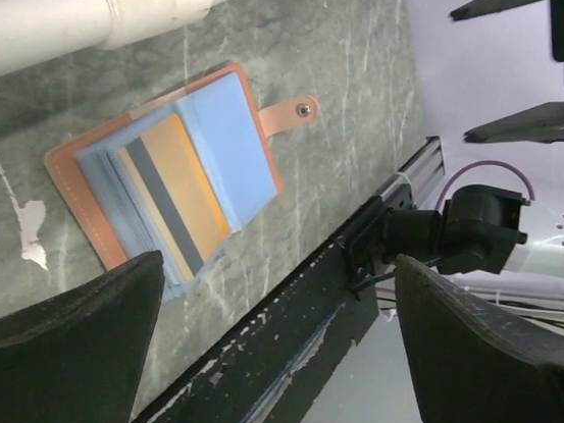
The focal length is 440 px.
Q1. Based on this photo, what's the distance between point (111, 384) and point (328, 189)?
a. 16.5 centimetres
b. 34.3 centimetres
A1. b.

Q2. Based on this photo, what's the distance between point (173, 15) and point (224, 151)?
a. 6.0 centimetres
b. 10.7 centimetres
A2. b.

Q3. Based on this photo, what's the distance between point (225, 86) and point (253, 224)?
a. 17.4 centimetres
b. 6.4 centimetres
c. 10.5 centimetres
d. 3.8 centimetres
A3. c.

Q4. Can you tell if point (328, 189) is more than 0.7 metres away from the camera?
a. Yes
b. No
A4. b.

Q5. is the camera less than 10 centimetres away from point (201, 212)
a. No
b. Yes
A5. a.

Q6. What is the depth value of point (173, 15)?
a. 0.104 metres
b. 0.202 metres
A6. b.

